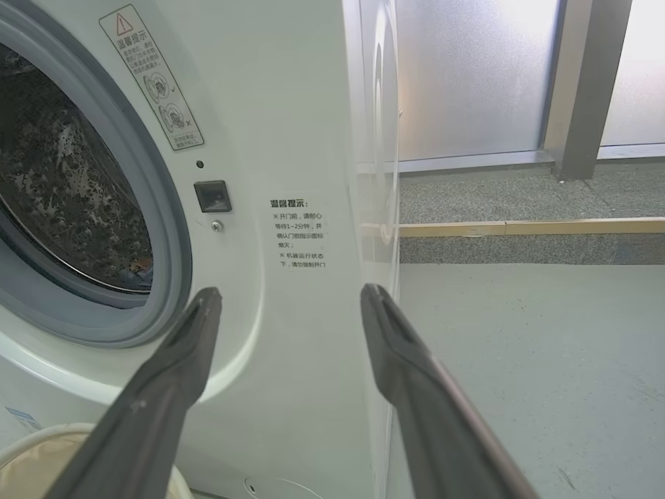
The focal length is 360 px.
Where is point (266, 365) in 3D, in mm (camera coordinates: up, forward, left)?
(-94, 282, 53)

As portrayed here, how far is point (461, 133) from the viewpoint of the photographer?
3.582 ft

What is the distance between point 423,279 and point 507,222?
23.3cm

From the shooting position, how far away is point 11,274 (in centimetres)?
36.3

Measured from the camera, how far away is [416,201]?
100.4cm

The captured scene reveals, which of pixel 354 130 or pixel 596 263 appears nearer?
pixel 354 130

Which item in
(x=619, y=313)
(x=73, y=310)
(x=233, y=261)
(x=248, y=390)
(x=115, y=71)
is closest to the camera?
(x=115, y=71)

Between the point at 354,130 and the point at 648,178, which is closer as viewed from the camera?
the point at 354,130

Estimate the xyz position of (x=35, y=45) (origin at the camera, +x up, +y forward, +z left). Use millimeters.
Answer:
(124, 188, 180)

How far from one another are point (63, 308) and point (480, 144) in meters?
1.111

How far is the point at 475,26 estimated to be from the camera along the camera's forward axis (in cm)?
93.6

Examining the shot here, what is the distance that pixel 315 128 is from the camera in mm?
176

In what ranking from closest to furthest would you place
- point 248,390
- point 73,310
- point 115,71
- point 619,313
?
point 115,71 < point 248,390 < point 73,310 < point 619,313

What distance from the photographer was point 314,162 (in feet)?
0.605

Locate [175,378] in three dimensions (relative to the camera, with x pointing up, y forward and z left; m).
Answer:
(-0.027, 0.071, 0.033)

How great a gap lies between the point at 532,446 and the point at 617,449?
4.58 inches

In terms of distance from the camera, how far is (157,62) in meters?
0.186

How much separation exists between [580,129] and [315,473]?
101.1 cm

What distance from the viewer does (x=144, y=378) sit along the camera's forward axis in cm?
7.0

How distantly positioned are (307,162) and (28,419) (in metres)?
0.648

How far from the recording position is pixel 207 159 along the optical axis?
21.3 cm

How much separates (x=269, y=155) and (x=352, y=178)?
4.6 centimetres
